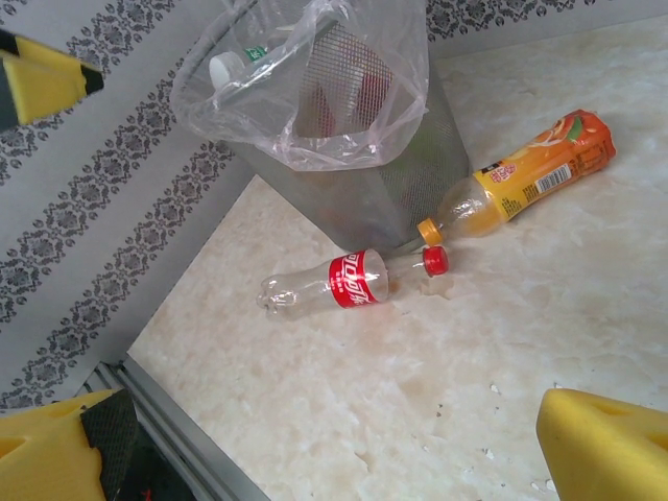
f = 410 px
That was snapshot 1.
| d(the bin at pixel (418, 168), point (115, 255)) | 605 millimetres. |
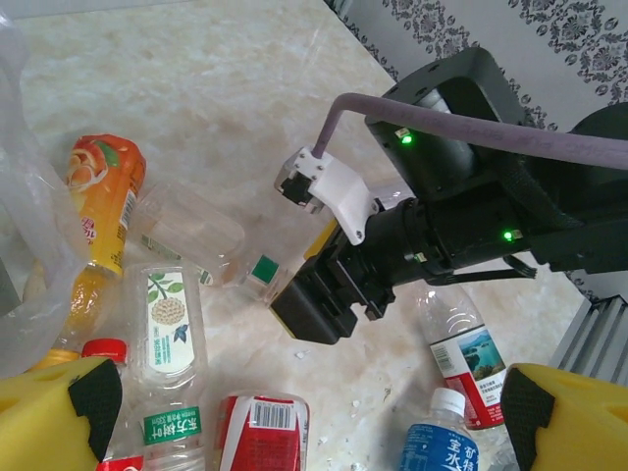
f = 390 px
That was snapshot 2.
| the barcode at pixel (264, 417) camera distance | 280 millimetres. |
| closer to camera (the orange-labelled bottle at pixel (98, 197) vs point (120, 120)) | The orange-labelled bottle at pixel (98, 197). |
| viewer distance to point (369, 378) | 396 millimetres. |
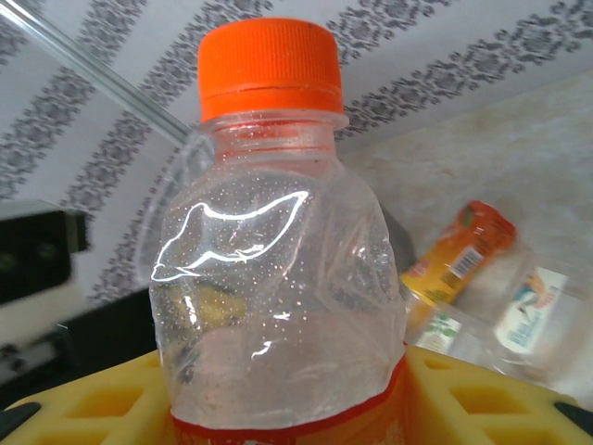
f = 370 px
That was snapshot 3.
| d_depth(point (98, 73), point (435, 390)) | 695 millimetres. |
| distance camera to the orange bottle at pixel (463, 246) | 387 millimetres. |
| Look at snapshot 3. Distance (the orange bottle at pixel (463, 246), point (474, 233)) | 18 millimetres. |
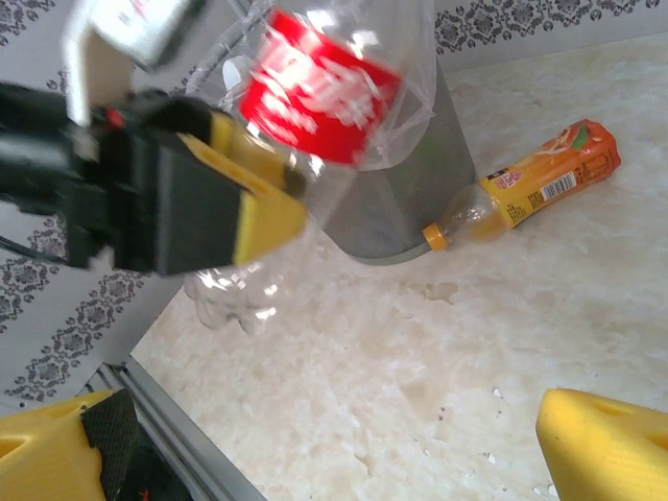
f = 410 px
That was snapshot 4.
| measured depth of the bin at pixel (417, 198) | 449 millimetres. |
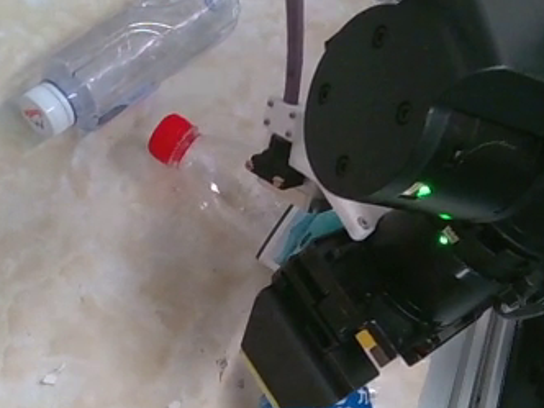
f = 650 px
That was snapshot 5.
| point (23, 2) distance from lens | 496 millimetres. |
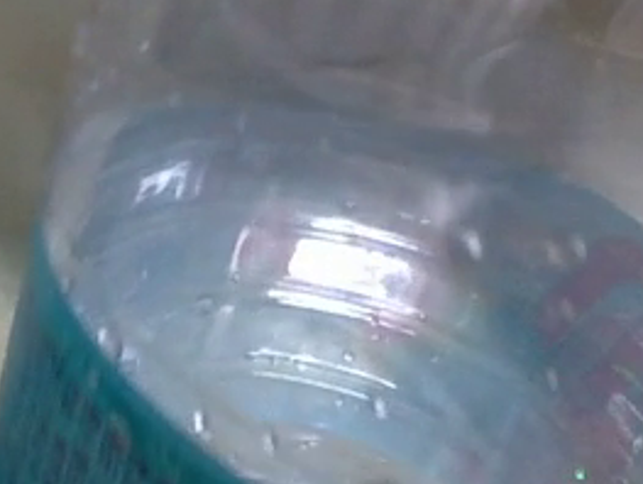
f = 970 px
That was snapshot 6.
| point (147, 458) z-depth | 63 millimetres. |
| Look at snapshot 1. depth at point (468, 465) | 338 millimetres. |
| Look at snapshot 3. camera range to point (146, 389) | 69 millimetres. |
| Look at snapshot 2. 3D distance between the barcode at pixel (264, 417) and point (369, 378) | 151 millimetres. |
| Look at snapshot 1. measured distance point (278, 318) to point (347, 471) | 233 millimetres. |
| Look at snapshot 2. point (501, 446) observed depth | 418 millimetres. |
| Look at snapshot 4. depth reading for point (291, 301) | 585 millimetres. |
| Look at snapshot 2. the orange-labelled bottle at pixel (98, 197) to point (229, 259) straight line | 135 millimetres. |
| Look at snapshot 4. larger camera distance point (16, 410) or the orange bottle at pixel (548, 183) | Point (16, 410). |
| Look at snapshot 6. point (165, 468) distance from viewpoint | 62 millimetres. |
